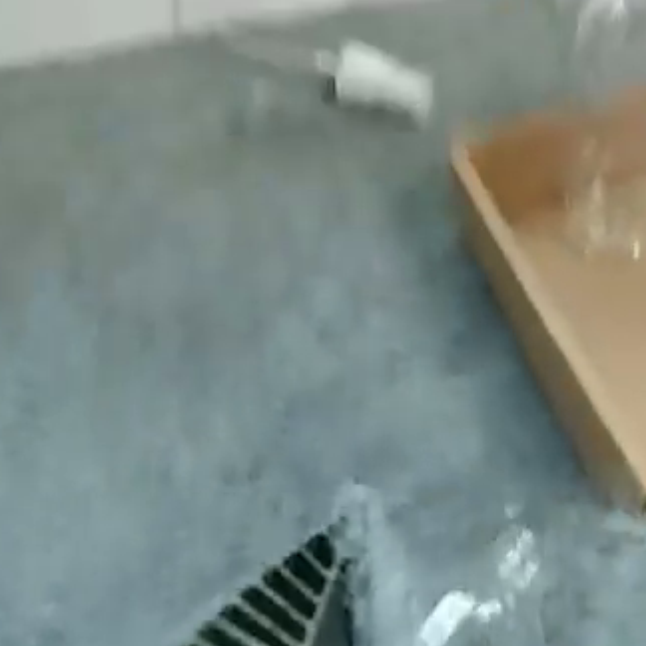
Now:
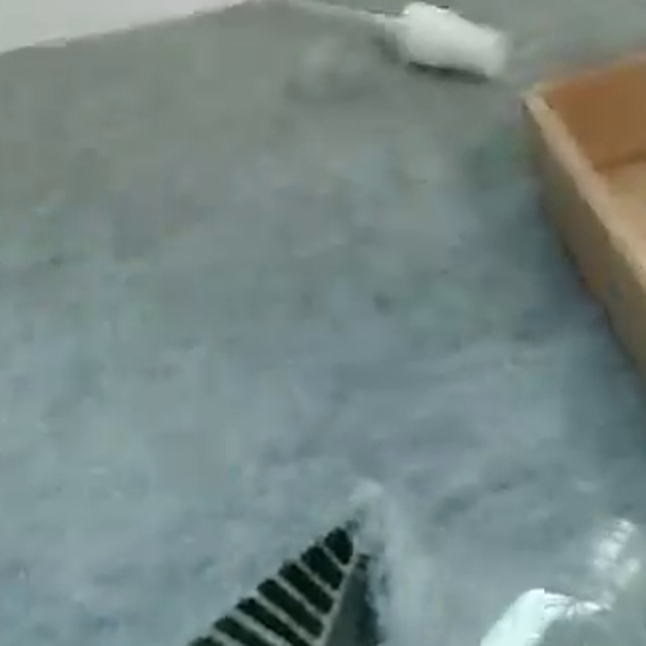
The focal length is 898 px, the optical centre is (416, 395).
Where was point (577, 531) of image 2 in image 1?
[492, 538]
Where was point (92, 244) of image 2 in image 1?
[50, 273]
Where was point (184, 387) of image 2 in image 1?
[143, 411]
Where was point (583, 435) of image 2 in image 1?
[498, 454]
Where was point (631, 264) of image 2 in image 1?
[537, 310]
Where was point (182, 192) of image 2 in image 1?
[133, 223]
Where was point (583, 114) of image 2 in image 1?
[498, 166]
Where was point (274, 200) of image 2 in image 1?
[220, 233]
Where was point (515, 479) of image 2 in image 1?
[440, 493]
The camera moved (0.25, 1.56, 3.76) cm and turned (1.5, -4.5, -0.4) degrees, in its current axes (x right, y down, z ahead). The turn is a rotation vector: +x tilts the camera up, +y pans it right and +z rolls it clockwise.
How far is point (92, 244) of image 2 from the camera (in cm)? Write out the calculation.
In image 1: (50, 273)
Lens distortion: small
Without the rotation = (50, 273) rotated by (-1.5, 4.5, 0.4) degrees = (132, 298)
Shift in y = 298 - 244 = 54 px
Pixels from centre = 298 - 395 = -97 px
Depth = (focal length · move down - pixels from centre · move ahead) / shift = (898 · 1.56 - (-97) · 3.76) / 54 = (1400.88 - (-364.72)) / 54 = 1765.6 / 54 = 32.7 cm
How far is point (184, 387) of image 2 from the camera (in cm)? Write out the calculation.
In image 1: (143, 411)
Lens distortion: small
Without the rotation = (143, 411) rotated by (-1.5, 4.5, 0.4) degrees = (218, 432)
Shift in y = 432 - 387 = 45 px
Pixels from centre = 432 - 395 = 37 px
Depth = (focal length · move down - pixels from centre · move ahead) / shift = (898 · 1.56 - 37 · 3.76) / 45 = (1400.88 - 139.12) / 45 = 1261.76 / 45 = 28.0 cm
